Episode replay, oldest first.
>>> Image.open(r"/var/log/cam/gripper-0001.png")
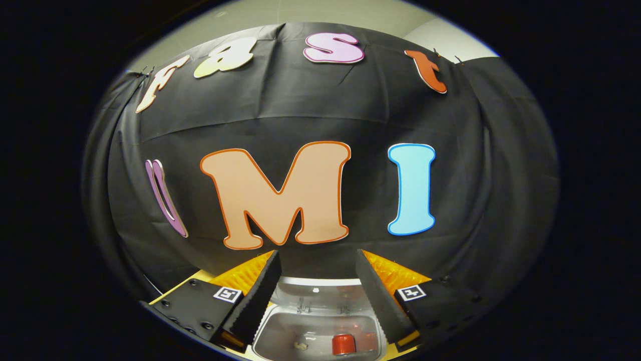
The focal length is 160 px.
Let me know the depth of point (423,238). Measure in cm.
39.7 centimeters
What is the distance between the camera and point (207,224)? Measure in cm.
35.6 centimeters
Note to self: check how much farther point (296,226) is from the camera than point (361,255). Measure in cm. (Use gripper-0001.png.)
24.0 centimeters
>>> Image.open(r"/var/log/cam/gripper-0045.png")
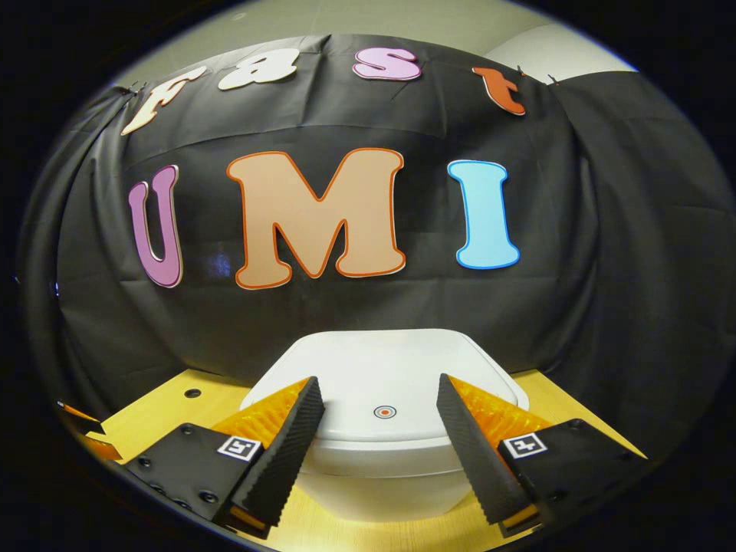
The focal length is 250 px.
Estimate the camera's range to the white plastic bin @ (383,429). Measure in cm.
11.9 centimeters
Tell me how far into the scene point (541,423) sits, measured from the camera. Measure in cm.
6.9 centimeters
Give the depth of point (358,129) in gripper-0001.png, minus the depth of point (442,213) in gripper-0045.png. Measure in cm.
-14.4 centimeters
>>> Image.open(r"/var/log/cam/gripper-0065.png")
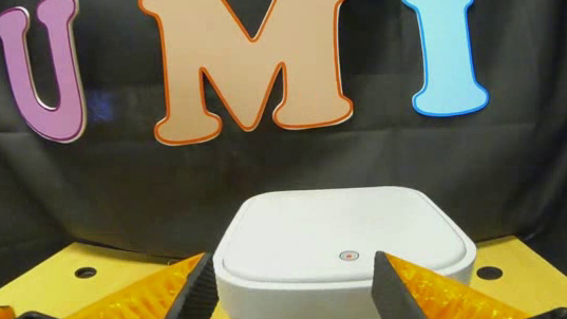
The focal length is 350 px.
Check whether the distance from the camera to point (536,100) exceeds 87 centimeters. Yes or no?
No
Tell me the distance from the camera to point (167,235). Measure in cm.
65.3 centimeters
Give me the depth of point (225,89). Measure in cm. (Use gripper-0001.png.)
29.0 centimeters
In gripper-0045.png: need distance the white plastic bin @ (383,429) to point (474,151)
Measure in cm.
62.3 centimeters
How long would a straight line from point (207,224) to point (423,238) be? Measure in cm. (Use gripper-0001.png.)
64.3 centimeters
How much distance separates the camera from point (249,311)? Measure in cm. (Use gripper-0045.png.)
47.5 centimeters
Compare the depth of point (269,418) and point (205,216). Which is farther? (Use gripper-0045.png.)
Point (205,216)
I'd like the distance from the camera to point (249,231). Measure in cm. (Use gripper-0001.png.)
36.2 centimeters
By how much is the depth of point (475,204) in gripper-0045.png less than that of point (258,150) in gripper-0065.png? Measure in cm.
9.7 centimeters
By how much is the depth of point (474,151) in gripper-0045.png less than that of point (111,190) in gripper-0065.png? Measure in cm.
12.8 centimeters
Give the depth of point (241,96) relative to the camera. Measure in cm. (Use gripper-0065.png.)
53.9 centimeters
